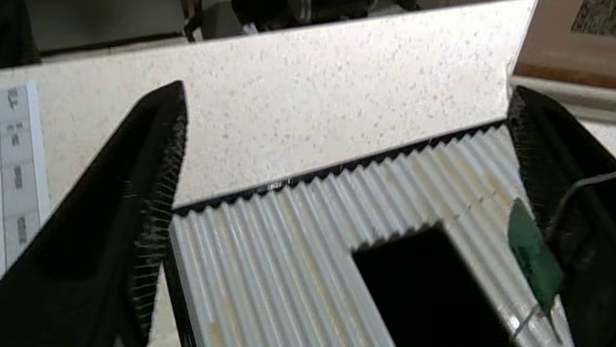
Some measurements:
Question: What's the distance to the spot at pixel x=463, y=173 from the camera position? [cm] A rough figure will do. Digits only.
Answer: 19

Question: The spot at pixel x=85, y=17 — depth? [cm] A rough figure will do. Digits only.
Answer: 167

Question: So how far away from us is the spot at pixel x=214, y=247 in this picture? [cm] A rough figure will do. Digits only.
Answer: 17

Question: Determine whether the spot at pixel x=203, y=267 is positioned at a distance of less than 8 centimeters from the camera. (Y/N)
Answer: N

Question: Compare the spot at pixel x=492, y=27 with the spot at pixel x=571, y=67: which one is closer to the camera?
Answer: spot at pixel x=571, y=67

